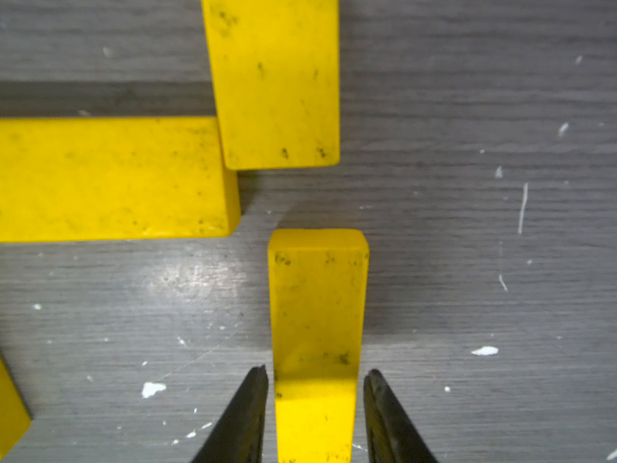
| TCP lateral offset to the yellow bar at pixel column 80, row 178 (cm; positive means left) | 6.2 |
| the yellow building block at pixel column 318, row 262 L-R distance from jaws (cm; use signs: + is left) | 0.3 |
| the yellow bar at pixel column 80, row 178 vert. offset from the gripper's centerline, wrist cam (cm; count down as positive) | -6.7 |
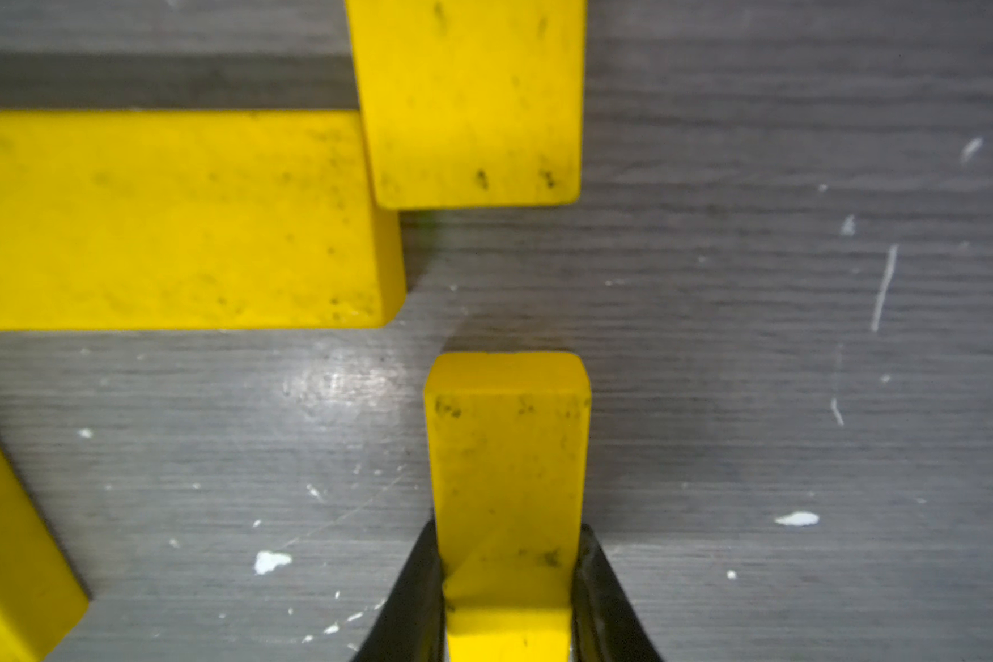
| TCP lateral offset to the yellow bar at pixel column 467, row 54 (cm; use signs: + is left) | 0.8 |
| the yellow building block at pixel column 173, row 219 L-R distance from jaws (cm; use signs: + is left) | 5.1 |
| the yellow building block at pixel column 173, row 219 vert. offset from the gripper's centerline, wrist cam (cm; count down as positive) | -7.6 |
